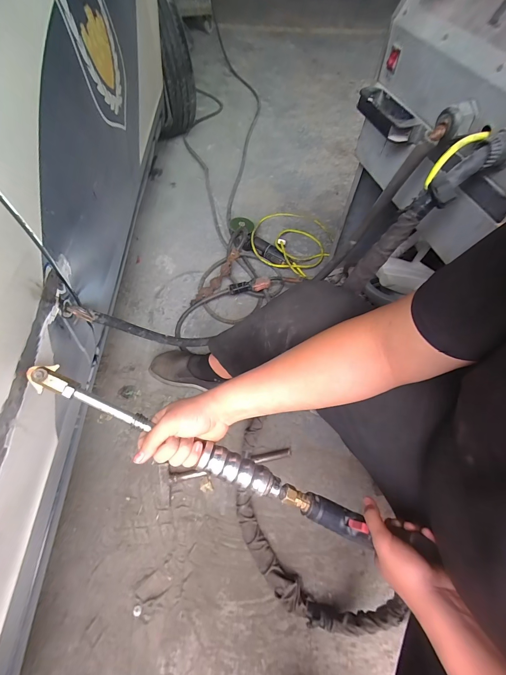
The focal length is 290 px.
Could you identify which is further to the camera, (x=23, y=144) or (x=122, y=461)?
(x=122, y=461)

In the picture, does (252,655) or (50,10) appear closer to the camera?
(50,10)

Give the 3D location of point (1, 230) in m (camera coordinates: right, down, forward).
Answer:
(-0.316, -0.135, 0.362)

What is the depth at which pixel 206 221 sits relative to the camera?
1.27 metres

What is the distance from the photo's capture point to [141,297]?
107.3cm

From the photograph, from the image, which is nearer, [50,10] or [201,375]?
[50,10]

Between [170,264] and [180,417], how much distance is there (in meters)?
0.89

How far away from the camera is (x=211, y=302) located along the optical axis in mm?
1049

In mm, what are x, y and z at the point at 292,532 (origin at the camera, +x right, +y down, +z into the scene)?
(97, 484, 712)

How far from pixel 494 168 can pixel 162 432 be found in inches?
22.18

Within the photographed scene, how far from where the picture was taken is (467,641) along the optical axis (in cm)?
28.9

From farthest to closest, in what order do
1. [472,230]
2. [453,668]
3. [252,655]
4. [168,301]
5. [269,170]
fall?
[269,170] → [168,301] → [252,655] → [472,230] → [453,668]

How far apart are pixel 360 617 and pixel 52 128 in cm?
106.2

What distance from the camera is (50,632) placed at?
2.011 ft

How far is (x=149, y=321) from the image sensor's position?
101.1cm

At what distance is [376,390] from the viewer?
0.38 m

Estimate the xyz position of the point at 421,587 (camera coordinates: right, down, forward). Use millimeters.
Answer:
(191, 284, 326)

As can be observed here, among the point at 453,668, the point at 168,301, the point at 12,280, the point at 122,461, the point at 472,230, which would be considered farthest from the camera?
the point at 168,301

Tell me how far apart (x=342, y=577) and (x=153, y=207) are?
147.9 centimetres

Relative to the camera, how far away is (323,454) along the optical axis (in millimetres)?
804

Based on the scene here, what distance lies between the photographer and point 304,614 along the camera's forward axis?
2.010 feet

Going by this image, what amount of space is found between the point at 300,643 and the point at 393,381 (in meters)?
0.65

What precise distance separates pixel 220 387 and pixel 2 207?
35.9 centimetres
